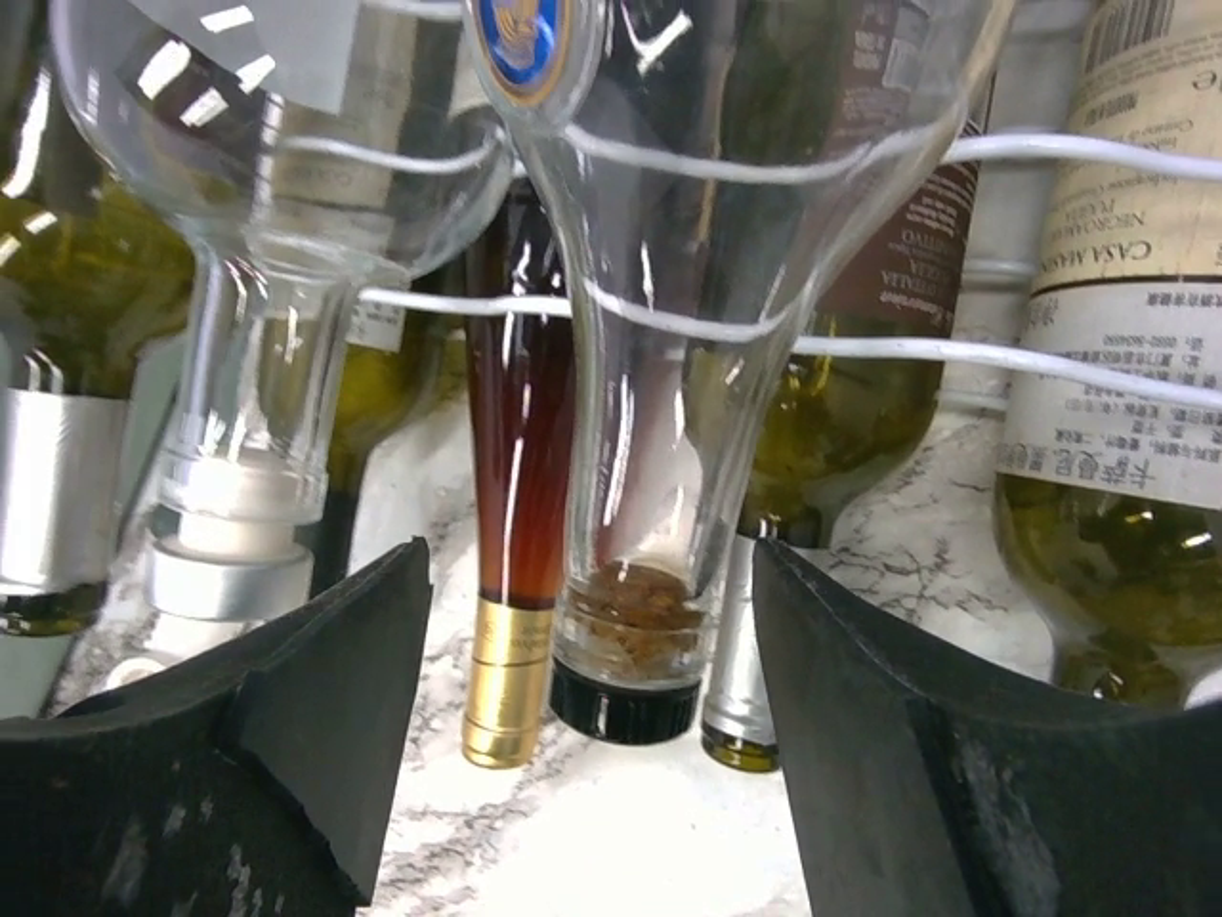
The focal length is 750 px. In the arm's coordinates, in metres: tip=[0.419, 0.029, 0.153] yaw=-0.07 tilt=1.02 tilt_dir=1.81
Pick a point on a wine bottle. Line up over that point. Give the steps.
Wine bottle: pixel (96, 276)
Going straight down, the gripper lands at: (587, 562)
Error right in the picture: about -0.132 m
Error up in the picture: about 0.073 m
Picture right, in the arm's axes = (cos(yaw), sin(yaw)) = (cos(-0.07), sin(-0.07)) = (0.998, -0.070)
Picture up, in the arm's axes = (-sin(yaw), cos(yaw)) = (0.070, 0.998)
Move = error right * picture right + error up * picture up = -0.132 * (0.998, -0.070) + 0.073 * (0.070, 0.998) = (-0.127, 0.082) m
Target = tip + move = (0.419, 0.029) + (-0.127, 0.082) = (0.292, 0.111) m
Distance to move = sqrt((-0.127)^2 + 0.082^2) = 0.151 m
Lined up before moving (within 0.02 m)? 0.151 >= 0.02, so no
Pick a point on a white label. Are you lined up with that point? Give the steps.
White label: pixel (375, 329)
Going straight down, the gripper lands at: (587, 562)
Error right in the picture: about -0.121 m
Error up in the picture: about 0.078 m
Picture right, in the arm's axes = (cos(yaw), sin(yaw)) = (cos(-0.07), sin(-0.07)) = (0.998, -0.070)
Picture up, in the arm's axes = (-sin(yaw), cos(yaw)) = (0.070, 0.998)
Move = error right * picture right + error up * picture up = -0.121 * (0.998, -0.070) + 0.078 * (0.070, 0.998) = (-0.115, 0.086) m
Target = tip + move = (0.419, 0.029) + (-0.115, 0.086) = (0.304, 0.115) m
Distance to move = sqrt((-0.115)^2 + 0.086^2) = 0.144 m
Lined up (within 0.02 m)? 0.144 >= 0.02, so no
